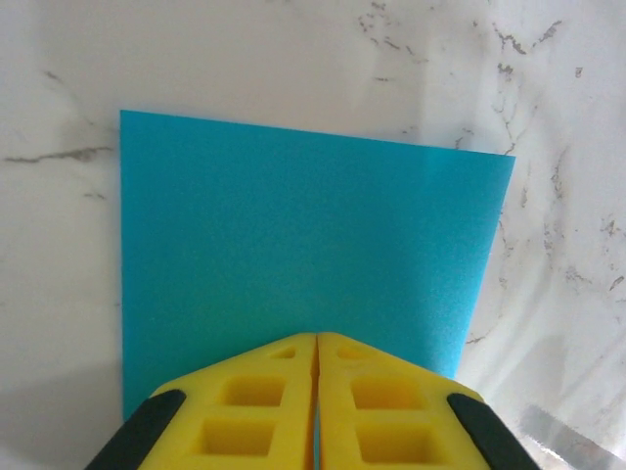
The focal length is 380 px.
(1) Need to know the nearer one: pixel column 248, row 170 or pixel column 368, row 291. Answer in a sentence.
Solution: I'd say pixel column 248, row 170.
(2) Of pixel column 105, row 343 and pixel column 324, row 301, which lies nearer to the camera? Tell me briefly.
Solution: Pixel column 105, row 343, it seems.
(3) For my depth test, please say which of pixel column 482, row 20 and pixel column 70, row 343 is the farther object. Tell me briefly.
Solution: Looks like pixel column 482, row 20.
(4) depth of pixel column 548, row 123
Answer in a sentence.
Solution: The depth is 12.0 cm.
(5) What is the distance between pixel column 324, row 301 and pixel column 248, row 170, measured point to point? Tell me briefly.
Solution: About 3.7 cm apart.
(6) What's the distance between pixel column 482, row 20 and pixel column 368, row 291? Tell me briefly.
Solution: roughly 7.2 cm
